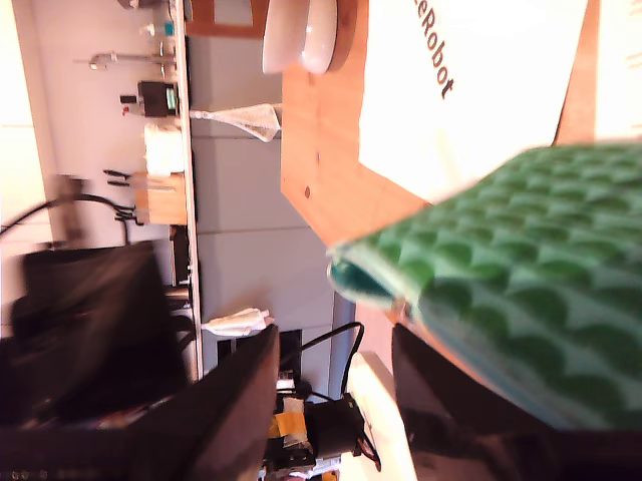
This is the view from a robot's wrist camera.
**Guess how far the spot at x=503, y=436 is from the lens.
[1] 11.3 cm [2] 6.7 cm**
[2] 6.7 cm

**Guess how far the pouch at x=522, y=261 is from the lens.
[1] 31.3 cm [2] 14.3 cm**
[2] 14.3 cm

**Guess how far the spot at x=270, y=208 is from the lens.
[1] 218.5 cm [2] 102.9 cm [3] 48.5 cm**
[1] 218.5 cm

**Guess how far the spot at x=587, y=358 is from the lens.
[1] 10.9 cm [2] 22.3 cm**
[1] 10.9 cm

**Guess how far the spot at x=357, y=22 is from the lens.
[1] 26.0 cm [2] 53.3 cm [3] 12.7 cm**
[2] 53.3 cm

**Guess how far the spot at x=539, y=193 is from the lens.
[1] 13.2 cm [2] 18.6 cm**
[2] 18.6 cm

